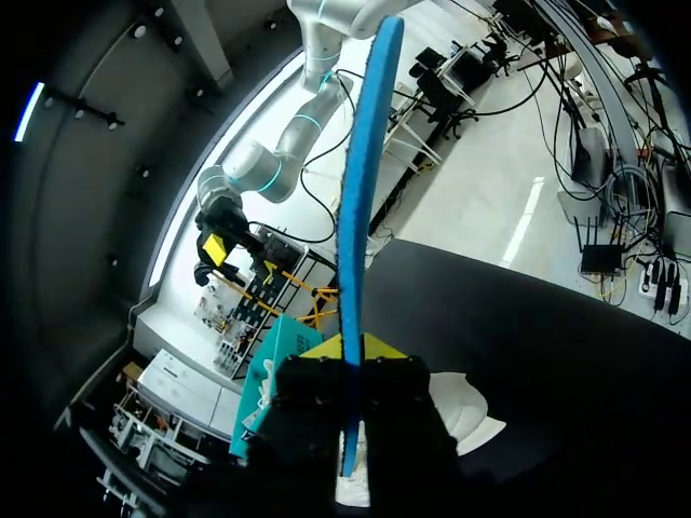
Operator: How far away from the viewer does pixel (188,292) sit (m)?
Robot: About 2.91 m.
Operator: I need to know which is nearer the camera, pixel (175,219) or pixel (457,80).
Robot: Going with pixel (175,219).
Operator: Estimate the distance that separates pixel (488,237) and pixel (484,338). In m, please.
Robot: Looks like 1.32 m.
